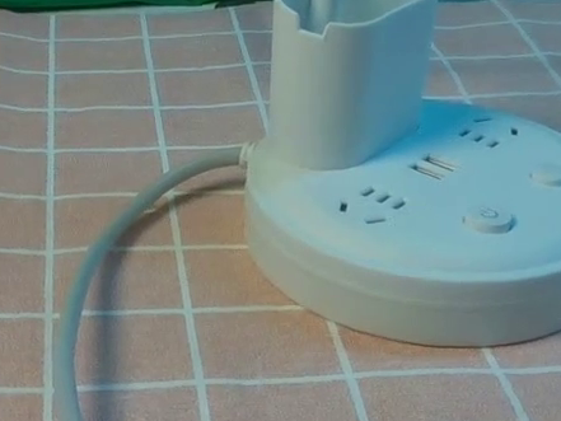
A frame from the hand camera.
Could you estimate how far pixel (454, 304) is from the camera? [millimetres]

About 375 millimetres

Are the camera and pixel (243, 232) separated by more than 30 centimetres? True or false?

True

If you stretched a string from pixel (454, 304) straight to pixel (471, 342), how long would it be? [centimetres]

About 1.8 centimetres

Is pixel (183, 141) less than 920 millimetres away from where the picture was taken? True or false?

True

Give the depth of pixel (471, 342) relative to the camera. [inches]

About 15.1 inches

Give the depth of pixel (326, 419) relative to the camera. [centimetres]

About 34.7 centimetres

